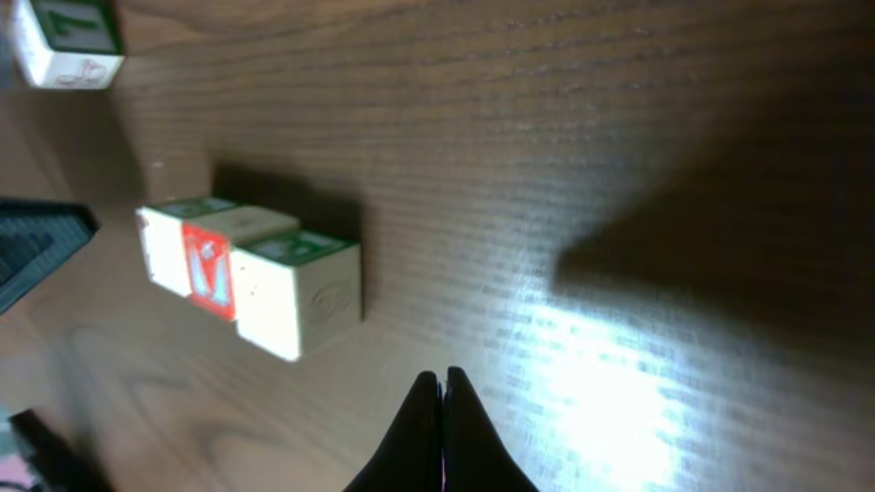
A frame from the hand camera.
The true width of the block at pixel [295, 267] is 1.5 in.
